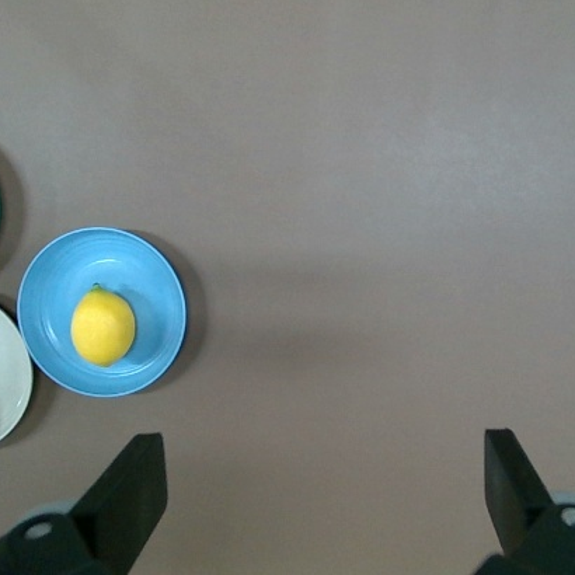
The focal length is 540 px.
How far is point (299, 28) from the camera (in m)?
0.622
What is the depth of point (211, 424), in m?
0.653
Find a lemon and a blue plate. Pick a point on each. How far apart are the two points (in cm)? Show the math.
Lemon: at (101, 328), depth ≈ 58.7 cm
Blue plate: at (114, 258), depth ≈ 63.7 cm
Offset in the image plane ≈ 7.5 cm
Depth offset = 63.7 − 58.7 = 5.0 cm
Straight-line distance = √(offset in the image plane² + depth offset²) = √(7.5² + 5.0²) = 9.0 cm
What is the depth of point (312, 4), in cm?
62.0
